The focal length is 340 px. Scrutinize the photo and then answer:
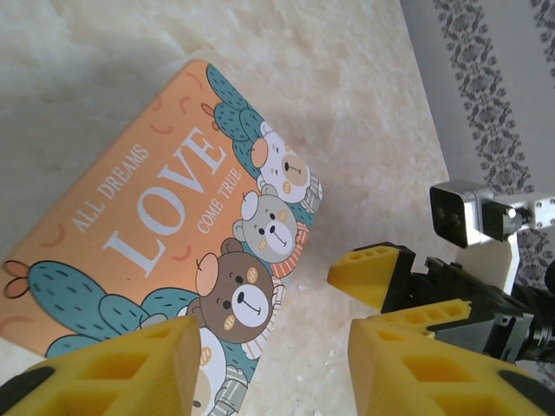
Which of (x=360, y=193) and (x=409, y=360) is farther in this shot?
(x=360, y=193)

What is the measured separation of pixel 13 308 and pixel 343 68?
1.452ft

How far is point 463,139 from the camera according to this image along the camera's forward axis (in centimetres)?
65.3

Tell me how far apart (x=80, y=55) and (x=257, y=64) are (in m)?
0.17

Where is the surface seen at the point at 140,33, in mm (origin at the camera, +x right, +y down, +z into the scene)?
(-102, -138, 263)

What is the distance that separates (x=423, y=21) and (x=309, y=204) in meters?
0.62

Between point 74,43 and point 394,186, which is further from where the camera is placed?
point 394,186

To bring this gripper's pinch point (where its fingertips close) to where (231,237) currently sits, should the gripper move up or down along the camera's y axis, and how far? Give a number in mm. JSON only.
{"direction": "up", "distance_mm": 19}

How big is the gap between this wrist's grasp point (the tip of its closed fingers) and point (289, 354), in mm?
224

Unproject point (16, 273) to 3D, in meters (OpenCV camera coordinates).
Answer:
(-0.096, 0.023, 0.126)

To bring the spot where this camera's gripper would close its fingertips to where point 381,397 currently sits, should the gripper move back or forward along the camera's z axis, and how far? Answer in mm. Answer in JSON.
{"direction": "back", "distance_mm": 24}

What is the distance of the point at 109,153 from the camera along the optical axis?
15.8 cm

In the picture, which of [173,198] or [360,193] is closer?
[173,198]

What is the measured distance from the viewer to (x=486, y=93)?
0.62 metres

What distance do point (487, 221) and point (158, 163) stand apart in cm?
20.3

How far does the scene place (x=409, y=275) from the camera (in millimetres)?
293

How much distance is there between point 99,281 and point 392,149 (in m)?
0.45

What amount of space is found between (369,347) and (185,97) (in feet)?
0.54

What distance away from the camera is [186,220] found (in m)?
0.18

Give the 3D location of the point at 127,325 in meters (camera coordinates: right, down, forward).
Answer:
(-0.063, 0.050, 0.148)

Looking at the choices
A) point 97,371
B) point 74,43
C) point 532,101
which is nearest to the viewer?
point 97,371

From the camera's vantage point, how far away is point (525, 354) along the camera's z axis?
236 mm

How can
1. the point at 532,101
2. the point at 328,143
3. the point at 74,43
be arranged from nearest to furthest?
the point at 74,43 → the point at 328,143 → the point at 532,101

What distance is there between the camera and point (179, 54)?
0.28 meters

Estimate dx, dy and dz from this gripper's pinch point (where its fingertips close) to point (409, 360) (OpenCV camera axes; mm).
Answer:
(28, -3, -24)

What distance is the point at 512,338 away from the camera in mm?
195

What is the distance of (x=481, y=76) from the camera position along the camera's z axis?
62.1 centimetres
